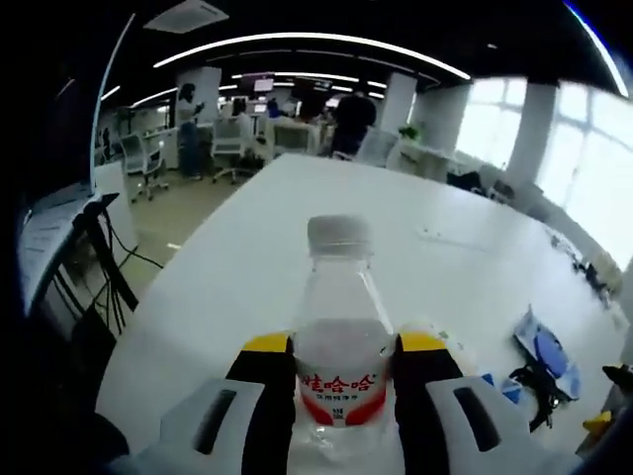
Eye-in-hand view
shallower of the surface at 465,119 and the surface at 497,134 - the surface at 497,134
camera range to the surface at 395,95 - 4.3 meters
the surface at 482,140 camera range - 2.8 meters
the surface at 227,137 depth - 2.2 meters
the surface at 483,111 observed depth - 2.6 meters
estimated depth of the surface at 413,165 - 3.7 meters
